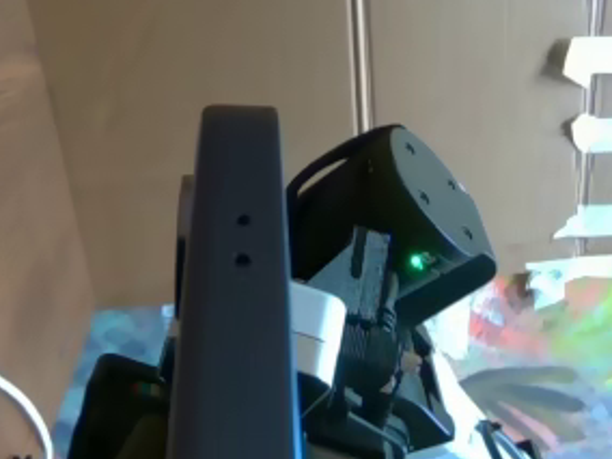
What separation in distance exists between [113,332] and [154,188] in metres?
0.272

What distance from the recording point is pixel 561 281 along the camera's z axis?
1135mm

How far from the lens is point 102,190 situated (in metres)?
1.007

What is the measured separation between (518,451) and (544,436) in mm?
860

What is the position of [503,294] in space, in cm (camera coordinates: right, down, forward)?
(29.6, 9.8, 113.9)

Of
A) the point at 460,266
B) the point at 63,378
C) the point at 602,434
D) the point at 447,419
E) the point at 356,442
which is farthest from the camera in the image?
the point at 602,434

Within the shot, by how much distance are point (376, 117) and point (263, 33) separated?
19.6cm

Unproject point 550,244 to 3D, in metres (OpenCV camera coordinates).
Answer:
(0.356, 0.021, 1.107)

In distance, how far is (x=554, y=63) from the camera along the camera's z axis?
989 mm

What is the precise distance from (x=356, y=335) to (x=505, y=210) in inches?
36.77

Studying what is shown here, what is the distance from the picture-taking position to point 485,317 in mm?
1155

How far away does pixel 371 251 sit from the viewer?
0.675 ft

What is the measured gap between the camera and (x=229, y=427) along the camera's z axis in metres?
0.073

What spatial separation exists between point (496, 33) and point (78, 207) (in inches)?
24.94

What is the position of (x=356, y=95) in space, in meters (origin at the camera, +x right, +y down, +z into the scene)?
(0.066, -0.185, 0.984)

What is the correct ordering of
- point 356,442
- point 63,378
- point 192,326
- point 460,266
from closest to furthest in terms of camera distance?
point 192,326, point 356,442, point 460,266, point 63,378

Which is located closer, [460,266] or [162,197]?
[460,266]

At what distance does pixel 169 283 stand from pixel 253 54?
0.377 meters

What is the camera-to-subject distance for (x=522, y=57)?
98.1 cm

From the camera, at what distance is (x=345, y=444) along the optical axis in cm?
23.4

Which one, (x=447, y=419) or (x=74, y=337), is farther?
(x=74, y=337)

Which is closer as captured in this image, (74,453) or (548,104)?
(74,453)

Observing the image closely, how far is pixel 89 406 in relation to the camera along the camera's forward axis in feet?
0.708
